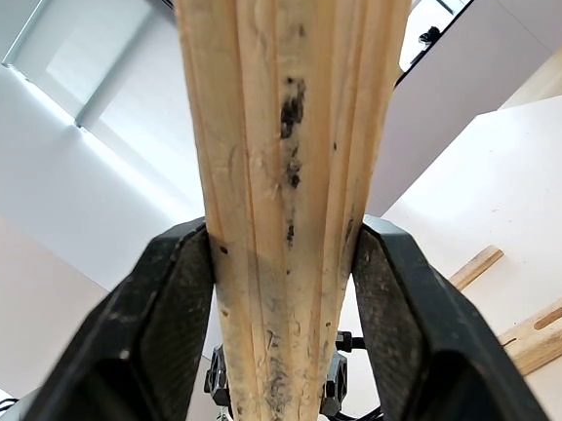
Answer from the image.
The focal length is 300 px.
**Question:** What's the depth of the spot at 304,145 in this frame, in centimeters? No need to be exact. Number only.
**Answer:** 6

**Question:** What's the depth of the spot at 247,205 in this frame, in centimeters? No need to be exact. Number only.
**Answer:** 7

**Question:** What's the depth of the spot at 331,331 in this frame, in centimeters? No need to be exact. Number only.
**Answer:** 10

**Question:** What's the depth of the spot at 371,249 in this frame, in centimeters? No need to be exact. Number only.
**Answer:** 7

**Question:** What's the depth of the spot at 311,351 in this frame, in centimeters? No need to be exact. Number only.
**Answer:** 10

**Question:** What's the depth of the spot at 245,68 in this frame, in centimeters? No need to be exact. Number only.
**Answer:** 6

